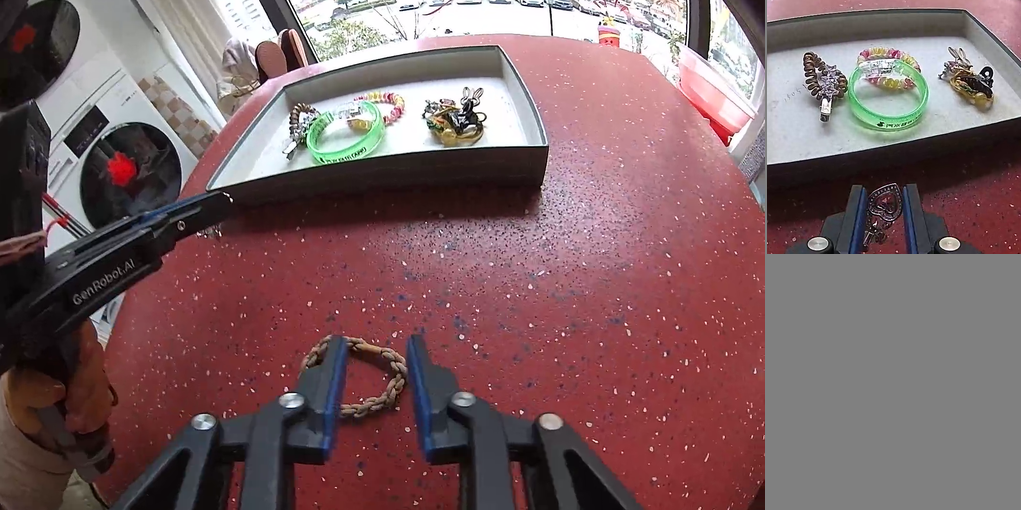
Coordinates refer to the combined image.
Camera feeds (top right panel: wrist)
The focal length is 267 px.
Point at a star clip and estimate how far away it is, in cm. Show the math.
Position in the image: (824, 82)
Opposite edges: (808, 90), (844, 75)
Size in the image = √((844 - 808)² + (90 - 75)²) = 39 px
Actual size ≈ 3.7 cm
Distance from the camera = focal length × actual size / size in the image = 267 × 3.7 / 39 = 25.3 cm
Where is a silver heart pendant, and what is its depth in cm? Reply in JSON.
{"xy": [883, 204], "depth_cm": 12.8}
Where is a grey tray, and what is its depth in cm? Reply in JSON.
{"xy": [883, 160], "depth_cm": 19.1}
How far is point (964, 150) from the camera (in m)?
0.22
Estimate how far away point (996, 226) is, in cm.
18.1
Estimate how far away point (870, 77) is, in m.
0.26
